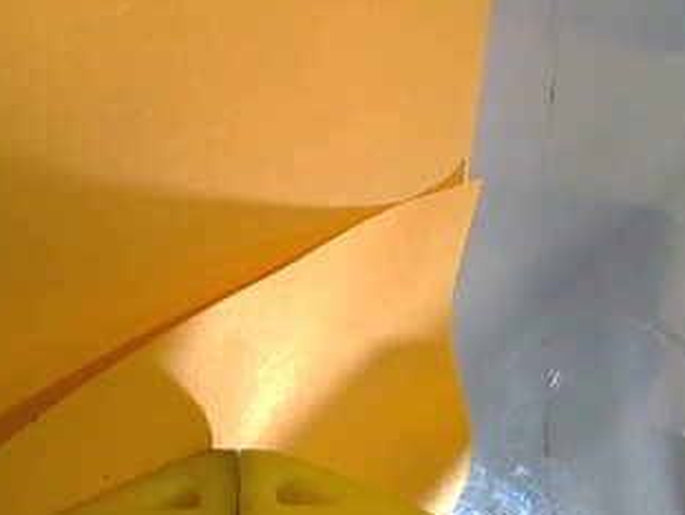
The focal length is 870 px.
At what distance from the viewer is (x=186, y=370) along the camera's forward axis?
87 millimetres

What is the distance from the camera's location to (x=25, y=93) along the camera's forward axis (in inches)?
2.50

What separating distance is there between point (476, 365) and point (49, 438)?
0.085 metres

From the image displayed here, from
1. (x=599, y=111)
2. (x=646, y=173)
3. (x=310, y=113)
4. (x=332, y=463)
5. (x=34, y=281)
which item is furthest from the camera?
(x=646, y=173)

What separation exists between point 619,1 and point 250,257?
0.097 metres

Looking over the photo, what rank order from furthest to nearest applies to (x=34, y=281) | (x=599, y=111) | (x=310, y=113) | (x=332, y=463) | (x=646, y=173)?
(x=646, y=173) > (x=599, y=111) > (x=332, y=463) > (x=310, y=113) > (x=34, y=281)

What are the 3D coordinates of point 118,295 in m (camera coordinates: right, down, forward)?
(-0.020, 0.003, 0.078)

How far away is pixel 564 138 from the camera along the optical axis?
0.151 m

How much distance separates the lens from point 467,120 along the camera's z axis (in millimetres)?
122

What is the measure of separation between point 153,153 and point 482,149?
64 mm

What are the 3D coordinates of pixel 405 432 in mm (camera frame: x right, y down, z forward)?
(8, 24, 127)

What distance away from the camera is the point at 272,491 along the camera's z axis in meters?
0.082

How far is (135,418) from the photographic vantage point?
8.2 cm

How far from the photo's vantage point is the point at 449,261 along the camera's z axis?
0.125 meters

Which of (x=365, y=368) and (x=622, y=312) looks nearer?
(x=365, y=368)

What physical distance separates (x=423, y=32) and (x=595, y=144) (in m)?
0.068

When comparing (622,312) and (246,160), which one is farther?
(622,312)

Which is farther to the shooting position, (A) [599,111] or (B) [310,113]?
(A) [599,111]

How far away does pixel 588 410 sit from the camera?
8.01 inches

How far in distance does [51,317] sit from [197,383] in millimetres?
21

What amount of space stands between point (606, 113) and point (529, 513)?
8.3 cm

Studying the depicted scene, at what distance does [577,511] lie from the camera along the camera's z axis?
21.8 cm

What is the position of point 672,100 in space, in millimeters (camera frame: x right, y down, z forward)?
(70, -34, 194)
